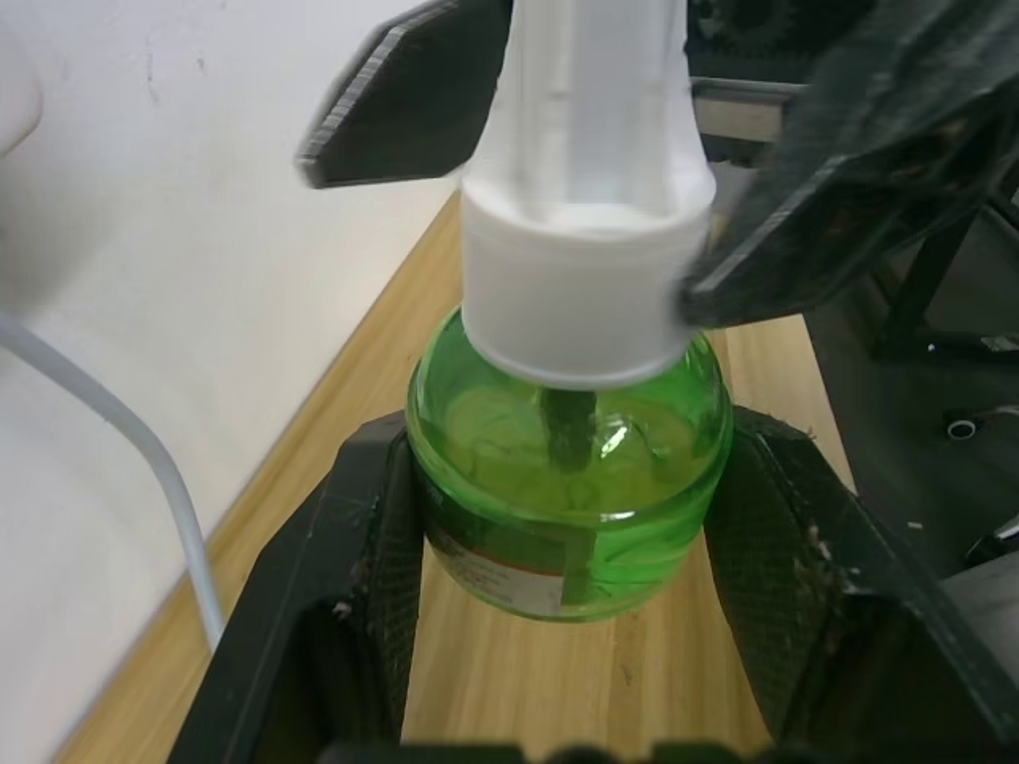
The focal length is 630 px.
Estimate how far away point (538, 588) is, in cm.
7.7
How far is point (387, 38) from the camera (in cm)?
9.2
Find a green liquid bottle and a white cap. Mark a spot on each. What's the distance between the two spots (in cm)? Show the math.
Green liquid bottle: at (538, 534), depth ≈ 7.1 cm
White cap: at (589, 183), depth ≈ 5.6 cm
Offset in the image plane ≈ 3.5 cm
Depth offset = 7.1 − 5.6 = 1.5 cm
Distance = √(offset in the image plane² + depth offset²) = √(3.5² + 1.5²) = 3.8 cm
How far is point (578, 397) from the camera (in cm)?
6.8
